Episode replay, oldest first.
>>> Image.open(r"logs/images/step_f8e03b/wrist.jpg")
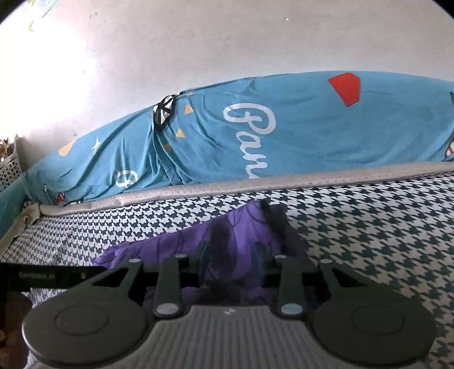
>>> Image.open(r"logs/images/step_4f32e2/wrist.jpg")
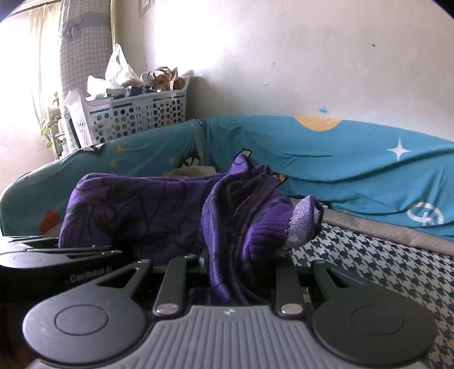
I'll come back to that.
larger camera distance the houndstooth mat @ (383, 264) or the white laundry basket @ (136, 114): The white laundry basket
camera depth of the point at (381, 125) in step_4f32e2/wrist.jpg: 284 millimetres
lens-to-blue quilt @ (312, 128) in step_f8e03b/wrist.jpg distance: 299 millimetres
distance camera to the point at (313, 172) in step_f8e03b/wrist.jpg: 321 millimetres
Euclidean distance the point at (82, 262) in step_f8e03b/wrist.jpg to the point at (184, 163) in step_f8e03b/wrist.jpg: 254 millimetres
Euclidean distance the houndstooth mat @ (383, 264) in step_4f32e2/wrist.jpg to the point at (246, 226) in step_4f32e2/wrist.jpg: 238 millimetres
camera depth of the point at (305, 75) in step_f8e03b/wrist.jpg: 284 millimetres
